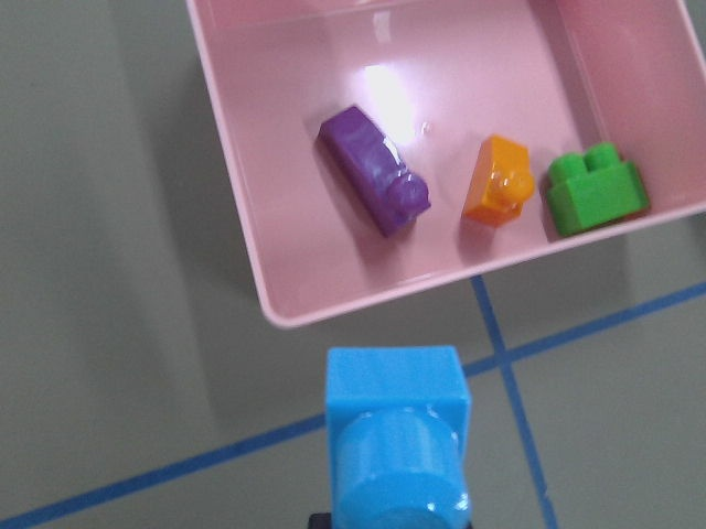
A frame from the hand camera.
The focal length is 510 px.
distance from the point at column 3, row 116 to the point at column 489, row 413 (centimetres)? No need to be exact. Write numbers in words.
forty-one centimetres
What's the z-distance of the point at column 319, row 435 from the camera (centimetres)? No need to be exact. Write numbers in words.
thirty-six centimetres
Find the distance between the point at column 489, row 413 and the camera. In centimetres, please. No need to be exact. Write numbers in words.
thirty-nine centimetres
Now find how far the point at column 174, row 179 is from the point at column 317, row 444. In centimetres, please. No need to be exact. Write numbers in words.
twenty-two centimetres
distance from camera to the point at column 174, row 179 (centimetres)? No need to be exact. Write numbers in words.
thirty-seven centimetres
